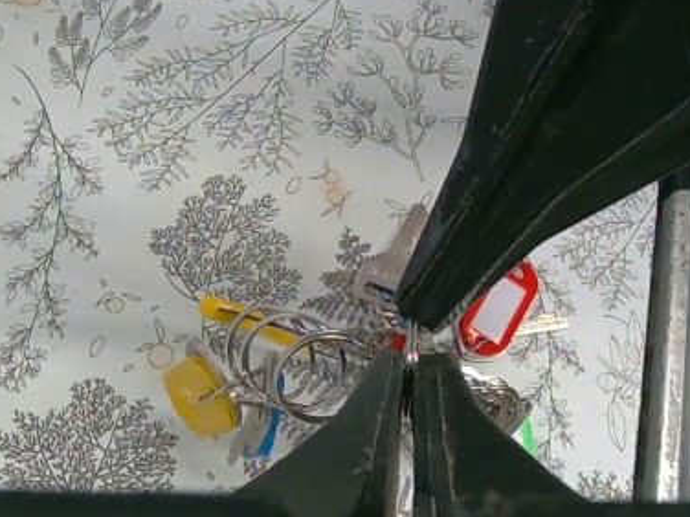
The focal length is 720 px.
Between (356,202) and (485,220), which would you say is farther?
(356,202)

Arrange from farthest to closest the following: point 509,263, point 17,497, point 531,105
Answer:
point 509,263, point 531,105, point 17,497

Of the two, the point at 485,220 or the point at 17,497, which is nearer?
the point at 17,497

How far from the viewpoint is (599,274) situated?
31.6cm

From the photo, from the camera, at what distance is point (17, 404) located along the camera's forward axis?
0.257 m

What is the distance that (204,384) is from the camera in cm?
26.2

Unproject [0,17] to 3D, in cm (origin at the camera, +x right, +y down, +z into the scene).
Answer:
(-13.9, -9.8, 30.8)

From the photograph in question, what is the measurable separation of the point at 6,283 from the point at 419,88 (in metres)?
0.190

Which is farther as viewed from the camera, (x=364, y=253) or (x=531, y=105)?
(x=364, y=253)

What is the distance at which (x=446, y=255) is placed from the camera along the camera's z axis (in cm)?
13.2

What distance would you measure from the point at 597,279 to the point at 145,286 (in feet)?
0.631

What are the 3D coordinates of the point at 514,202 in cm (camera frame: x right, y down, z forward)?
(2.9, -1.0, 12.0)

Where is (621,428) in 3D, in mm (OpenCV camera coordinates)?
(118, 72, 291)

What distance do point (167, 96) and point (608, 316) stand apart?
0.697 ft

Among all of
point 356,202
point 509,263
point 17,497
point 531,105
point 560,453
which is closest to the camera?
point 17,497

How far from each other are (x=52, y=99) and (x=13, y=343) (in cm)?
10.0

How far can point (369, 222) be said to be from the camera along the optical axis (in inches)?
11.98

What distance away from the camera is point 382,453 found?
0.294 ft

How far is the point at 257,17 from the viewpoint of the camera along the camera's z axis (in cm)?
33.0

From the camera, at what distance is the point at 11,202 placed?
0.925 ft

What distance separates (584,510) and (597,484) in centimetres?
27.8

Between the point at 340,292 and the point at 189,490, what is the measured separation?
0.093 meters

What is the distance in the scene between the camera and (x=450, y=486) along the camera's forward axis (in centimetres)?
7.7
